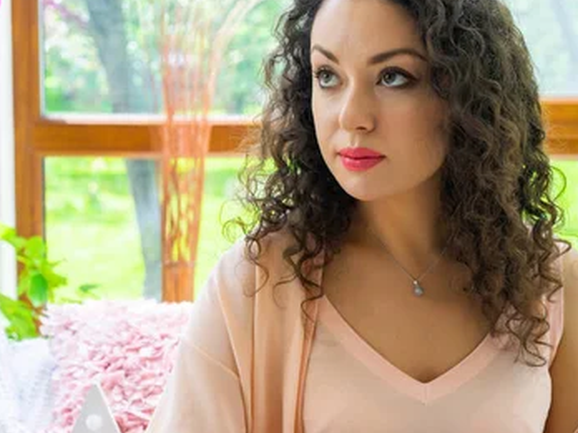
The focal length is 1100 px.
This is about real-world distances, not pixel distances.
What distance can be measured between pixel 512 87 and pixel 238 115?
66.8 inches

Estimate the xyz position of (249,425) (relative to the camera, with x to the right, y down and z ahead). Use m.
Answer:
(-0.05, 0.24, 1.28)

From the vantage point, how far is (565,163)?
299 cm

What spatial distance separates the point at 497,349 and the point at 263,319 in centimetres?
27

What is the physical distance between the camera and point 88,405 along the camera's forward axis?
1.40 metres

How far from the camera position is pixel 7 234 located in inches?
100

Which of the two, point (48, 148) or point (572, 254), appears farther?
point (48, 148)

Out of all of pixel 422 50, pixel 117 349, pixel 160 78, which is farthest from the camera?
pixel 160 78

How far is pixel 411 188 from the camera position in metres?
1.30

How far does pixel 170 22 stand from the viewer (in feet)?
9.16

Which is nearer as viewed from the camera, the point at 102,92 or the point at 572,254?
the point at 572,254

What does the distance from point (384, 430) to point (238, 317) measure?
0.21m

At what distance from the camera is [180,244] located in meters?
2.78

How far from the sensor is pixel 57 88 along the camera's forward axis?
2885 millimetres

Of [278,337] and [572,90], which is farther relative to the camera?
[572,90]

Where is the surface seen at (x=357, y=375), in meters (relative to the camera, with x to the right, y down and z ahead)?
(0.08, 0.18, 1.24)

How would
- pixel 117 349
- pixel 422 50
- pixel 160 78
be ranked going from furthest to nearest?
1. pixel 160 78
2. pixel 117 349
3. pixel 422 50

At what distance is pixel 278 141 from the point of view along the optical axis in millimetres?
1371

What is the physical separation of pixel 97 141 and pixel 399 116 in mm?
1784

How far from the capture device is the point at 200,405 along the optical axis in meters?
1.23

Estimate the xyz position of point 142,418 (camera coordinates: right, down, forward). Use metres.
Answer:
(-0.21, 0.29, 1.56)

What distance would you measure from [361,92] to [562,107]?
6.17ft

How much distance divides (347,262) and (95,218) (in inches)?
67.8
